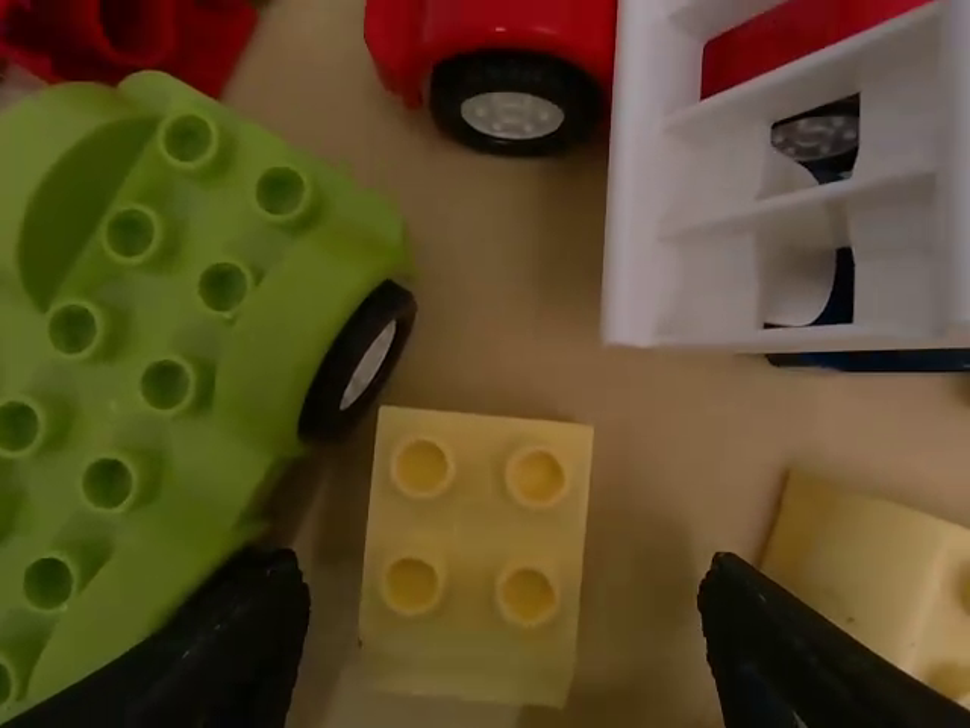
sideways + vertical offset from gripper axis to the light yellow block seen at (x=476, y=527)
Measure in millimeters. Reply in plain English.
About 4 mm left and 15 mm up.
